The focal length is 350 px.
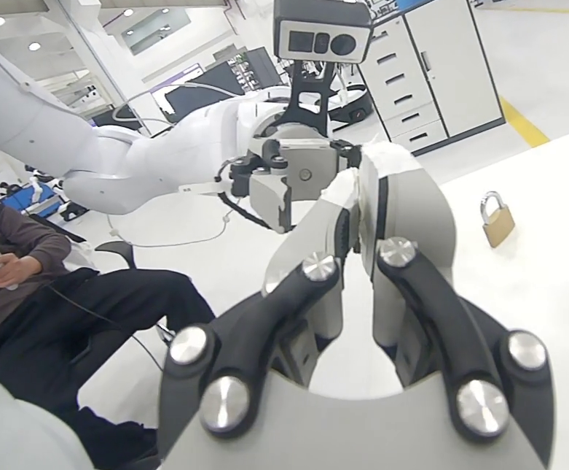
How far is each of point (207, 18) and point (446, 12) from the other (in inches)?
204.80

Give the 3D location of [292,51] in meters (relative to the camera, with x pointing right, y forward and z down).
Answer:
(0.005, 0.216, -0.122)

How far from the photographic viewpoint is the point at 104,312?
1294mm

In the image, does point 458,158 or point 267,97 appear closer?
point 267,97

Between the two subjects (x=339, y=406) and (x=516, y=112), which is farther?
(x=516, y=112)

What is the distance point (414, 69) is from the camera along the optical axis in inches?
70.04

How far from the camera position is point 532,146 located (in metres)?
1.54

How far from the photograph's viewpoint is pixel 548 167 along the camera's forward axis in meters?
0.42

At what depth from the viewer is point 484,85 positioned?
1.73 m

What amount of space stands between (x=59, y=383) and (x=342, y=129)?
113.93 inches

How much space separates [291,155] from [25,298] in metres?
1.30

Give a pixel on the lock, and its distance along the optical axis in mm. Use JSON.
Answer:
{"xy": [498, 222], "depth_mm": 378}

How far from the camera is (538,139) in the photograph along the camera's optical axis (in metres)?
1.55

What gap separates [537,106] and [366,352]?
2197 mm

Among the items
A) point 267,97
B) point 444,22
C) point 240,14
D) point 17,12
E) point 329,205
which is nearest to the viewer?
point 329,205

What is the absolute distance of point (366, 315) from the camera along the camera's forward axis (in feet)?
1.42

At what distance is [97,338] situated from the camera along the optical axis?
1.29 meters

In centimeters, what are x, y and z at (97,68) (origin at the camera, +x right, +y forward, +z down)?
(-251.0, 463.4, -220.8)
